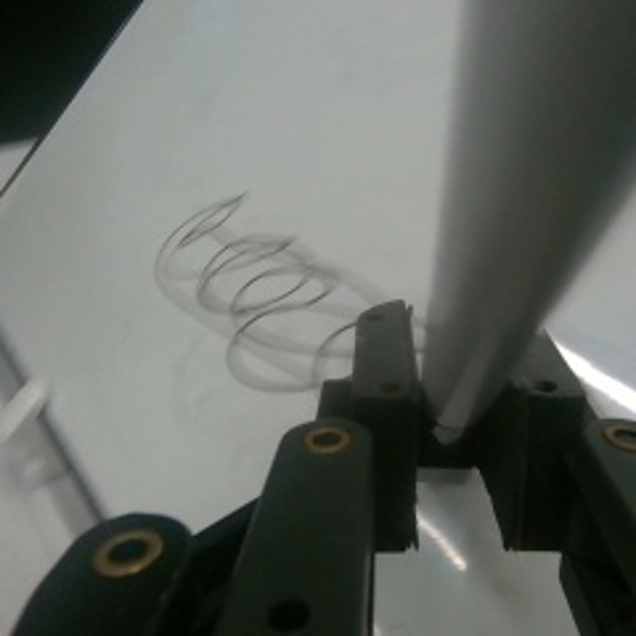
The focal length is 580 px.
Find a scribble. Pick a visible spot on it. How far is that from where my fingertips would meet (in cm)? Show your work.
Where the fingertips would meet: pixel (436, 351), depth ~ 11.2 cm
Scribble: pixel (282, 300), depth ~ 15.5 cm
Forward = object depth - fingertip depth = 15.5 - 11.2 = 4.3 cm
Right of the fingertips ~ -3.8 cm
Down from the fingertips ~ -1.1 cm
Distance = sqrt(forward**2 + right**2 + down**2) = sqrt(4.3**2 + (-3.8)**2 + (-1.1)**2) = 5.8 cm
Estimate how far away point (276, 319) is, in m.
0.154
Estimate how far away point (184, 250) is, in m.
0.182
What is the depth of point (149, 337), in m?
0.175
